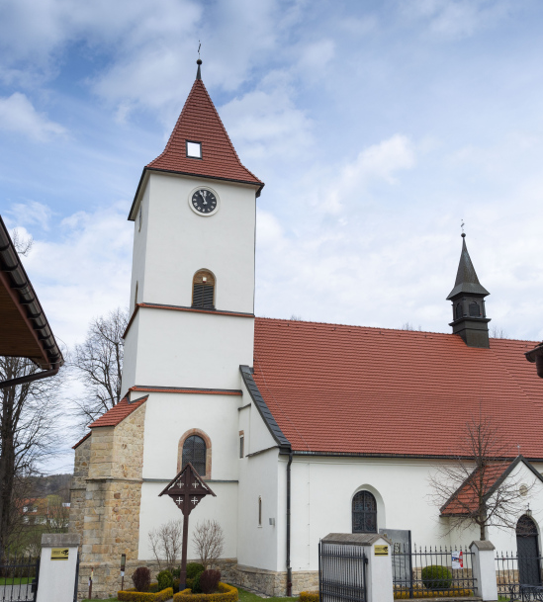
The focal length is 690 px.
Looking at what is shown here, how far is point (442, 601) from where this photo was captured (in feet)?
47.5

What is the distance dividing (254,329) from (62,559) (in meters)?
13.9

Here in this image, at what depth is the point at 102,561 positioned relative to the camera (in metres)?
19.9

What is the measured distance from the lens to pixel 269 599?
59.2 ft

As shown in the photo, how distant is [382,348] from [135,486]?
10.6 meters

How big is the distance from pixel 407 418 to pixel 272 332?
5.93 metres

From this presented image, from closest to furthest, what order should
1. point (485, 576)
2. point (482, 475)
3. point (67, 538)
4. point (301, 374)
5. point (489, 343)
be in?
point (67, 538)
point (485, 576)
point (482, 475)
point (301, 374)
point (489, 343)

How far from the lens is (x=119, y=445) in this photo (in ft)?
68.8

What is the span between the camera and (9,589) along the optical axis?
21553 millimetres

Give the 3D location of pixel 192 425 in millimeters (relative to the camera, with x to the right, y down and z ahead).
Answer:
(-2550, 4022, 22367)

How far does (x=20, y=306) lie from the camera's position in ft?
20.0

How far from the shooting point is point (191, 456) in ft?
72.9

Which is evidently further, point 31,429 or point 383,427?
point 31,429

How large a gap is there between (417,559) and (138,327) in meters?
11.2

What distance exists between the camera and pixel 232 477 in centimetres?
2244

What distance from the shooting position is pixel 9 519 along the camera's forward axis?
32112 mm

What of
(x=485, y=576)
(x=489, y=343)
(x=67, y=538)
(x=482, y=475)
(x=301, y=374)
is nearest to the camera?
(x=67, y=538)

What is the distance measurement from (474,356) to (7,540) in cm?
2263

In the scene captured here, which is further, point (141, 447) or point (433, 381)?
point (433, 381)

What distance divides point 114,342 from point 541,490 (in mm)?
23724

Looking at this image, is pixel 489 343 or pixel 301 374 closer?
pixel 301 374

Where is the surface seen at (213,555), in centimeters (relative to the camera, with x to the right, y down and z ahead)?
(-178, 776, 2114)

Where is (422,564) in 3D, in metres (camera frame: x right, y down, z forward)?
(4.48, 7.81, 20.32)
